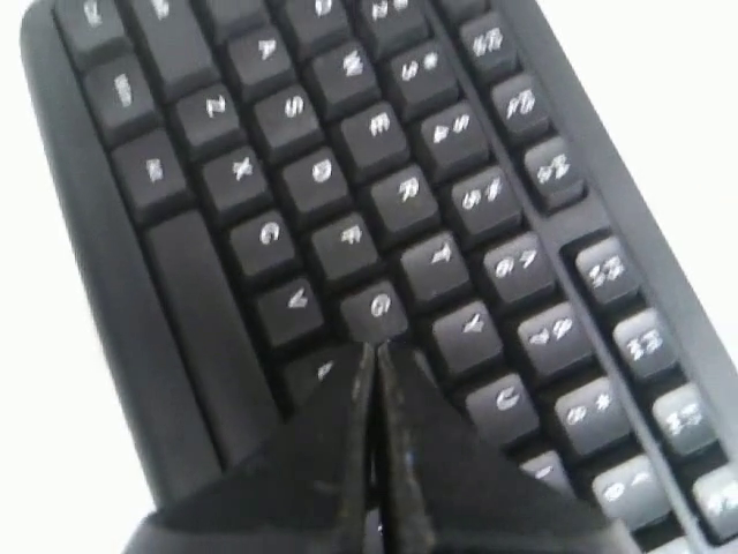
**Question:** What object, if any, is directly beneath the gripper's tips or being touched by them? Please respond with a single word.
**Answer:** Keyboard

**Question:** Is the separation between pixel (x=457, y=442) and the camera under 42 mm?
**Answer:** nope

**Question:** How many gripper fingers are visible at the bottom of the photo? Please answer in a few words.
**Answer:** Two gripper fingers

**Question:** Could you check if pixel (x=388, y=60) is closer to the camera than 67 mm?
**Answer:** nope

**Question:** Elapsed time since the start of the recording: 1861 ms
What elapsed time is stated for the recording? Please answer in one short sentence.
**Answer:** The stated elapsed time is 1861 ms.

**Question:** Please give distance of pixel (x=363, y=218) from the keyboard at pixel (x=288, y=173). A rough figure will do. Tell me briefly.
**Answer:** The Euclidean distance from pixel (x=363, y=218) to the keyboard at pixel (x=288, y=173) measures 23 mm.

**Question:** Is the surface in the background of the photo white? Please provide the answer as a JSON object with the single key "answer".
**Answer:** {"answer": "yes"}

